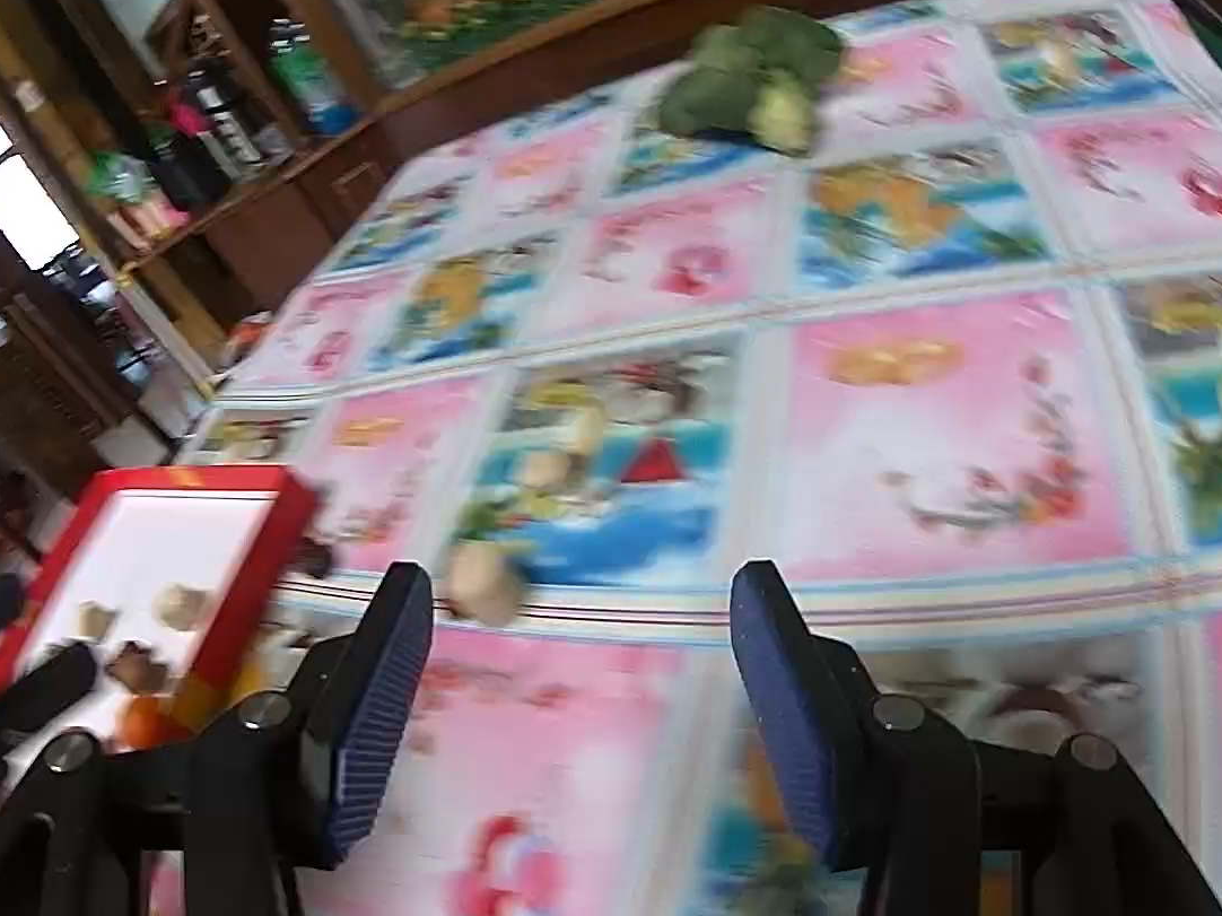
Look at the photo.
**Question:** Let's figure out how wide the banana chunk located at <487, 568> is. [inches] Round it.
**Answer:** approx. 1 inch

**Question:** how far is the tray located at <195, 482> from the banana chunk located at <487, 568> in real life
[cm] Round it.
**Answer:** approx. 27 centimeters

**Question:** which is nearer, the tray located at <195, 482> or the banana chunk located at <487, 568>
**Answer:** the banana chunk

